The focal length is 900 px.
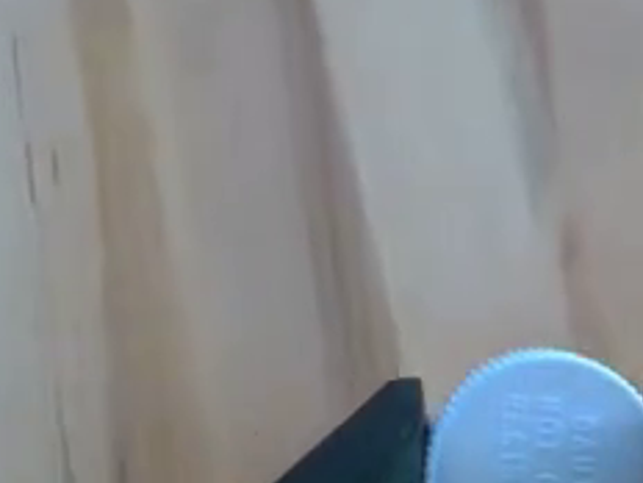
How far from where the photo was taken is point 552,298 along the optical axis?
0.192 meters

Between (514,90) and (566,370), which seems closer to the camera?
(566,370)

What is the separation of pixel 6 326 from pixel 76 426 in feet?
0.093

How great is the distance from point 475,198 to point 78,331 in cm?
9.4

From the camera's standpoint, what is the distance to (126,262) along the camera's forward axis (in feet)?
0.698

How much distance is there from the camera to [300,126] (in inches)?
8.32

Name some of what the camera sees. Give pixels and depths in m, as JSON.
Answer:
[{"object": "white-capped bottle", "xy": [547, 476], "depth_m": 0.086}]

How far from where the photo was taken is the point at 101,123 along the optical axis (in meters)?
0.221

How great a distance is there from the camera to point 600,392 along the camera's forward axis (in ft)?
0.285

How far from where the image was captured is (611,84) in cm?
19.9

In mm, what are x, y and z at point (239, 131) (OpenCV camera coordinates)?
(-18, -25, 214)

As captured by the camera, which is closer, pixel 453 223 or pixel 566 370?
pixel 566 370

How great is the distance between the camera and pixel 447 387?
0.632ft

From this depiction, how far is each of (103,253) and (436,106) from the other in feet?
0.273

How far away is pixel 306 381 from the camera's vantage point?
7.84 inches

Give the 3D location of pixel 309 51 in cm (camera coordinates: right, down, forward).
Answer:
(-0.2, -4.5, 21.5)

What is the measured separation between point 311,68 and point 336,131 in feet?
0.055

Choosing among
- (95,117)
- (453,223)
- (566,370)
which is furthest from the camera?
(95,117)
